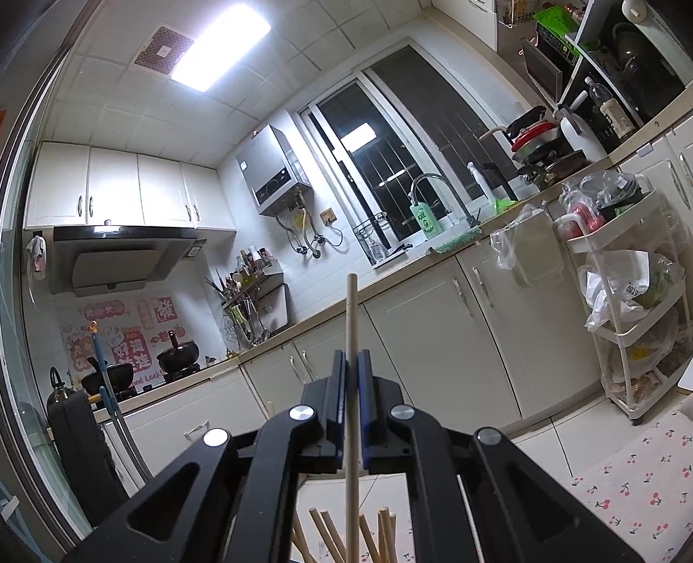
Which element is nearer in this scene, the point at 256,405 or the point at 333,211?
the point at 256,405

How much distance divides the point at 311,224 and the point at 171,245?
2.886 ft

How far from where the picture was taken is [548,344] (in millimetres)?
723

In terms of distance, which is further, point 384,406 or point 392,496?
point 392,496

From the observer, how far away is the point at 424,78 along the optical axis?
142.8 centimetres

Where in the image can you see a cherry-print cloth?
(638, 485)

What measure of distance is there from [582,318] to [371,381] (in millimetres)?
947

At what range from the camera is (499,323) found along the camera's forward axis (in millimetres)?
800

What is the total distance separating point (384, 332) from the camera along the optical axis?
0.982 m

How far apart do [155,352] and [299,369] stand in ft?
3.316

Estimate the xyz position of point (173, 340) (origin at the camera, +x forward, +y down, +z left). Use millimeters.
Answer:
(1131, 279, 846)

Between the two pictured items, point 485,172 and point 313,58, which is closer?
point 485,172

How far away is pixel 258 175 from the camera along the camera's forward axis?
1.634m

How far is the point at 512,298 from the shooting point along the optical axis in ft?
2.523

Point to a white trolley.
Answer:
[620,306]

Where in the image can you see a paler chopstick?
[350,315]

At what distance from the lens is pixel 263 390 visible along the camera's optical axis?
1.257 m

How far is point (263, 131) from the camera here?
1.606 m

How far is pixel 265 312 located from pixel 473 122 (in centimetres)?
179.1

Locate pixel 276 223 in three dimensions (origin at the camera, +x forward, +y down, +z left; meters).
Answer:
(1.792, -0.391, 0.467)
